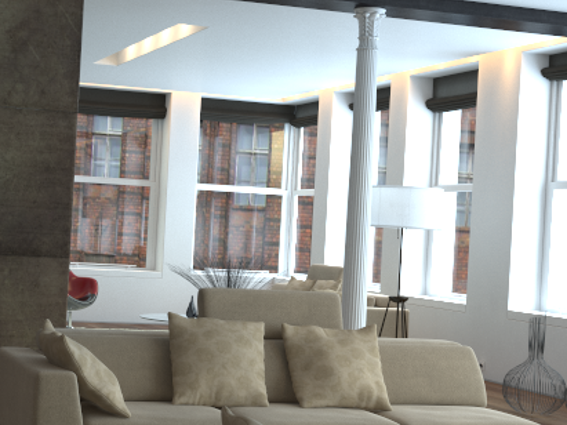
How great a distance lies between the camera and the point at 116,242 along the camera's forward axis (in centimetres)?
1579

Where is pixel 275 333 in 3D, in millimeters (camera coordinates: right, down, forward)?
(-46, 626, 6379)

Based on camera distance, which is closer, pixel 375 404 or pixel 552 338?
pixel 375 404

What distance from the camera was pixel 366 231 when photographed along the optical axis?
889 centimetres

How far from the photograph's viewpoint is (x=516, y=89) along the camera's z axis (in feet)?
37.4

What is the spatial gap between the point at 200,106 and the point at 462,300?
200 inches

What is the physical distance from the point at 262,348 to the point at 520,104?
19.3ft

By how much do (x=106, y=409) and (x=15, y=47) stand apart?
11.8ft

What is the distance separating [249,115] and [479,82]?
4.95 metres

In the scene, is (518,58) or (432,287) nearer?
(518,58)

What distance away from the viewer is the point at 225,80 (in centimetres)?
1428

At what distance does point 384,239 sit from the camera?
13.5 metres

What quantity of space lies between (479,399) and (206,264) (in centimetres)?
984

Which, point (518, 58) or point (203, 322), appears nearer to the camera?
point (203, 322)

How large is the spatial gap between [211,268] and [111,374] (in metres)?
9.28

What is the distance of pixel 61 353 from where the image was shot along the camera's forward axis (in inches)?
209

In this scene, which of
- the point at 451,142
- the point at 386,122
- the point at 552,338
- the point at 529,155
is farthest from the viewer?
the point at 386,122

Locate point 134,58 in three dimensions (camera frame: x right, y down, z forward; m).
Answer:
(-1.56, -1.61, 12.73)

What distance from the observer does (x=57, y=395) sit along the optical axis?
5229 millimetres

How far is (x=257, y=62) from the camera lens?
1268 centimetres

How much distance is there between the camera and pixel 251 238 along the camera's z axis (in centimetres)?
1652

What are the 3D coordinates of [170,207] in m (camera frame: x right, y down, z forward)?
(-1.46, -0.06, 15.73)

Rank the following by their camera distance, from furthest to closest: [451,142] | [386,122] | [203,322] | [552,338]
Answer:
1. [386,122]
2. [451,142]
3. [552,338]
4. [203,322]
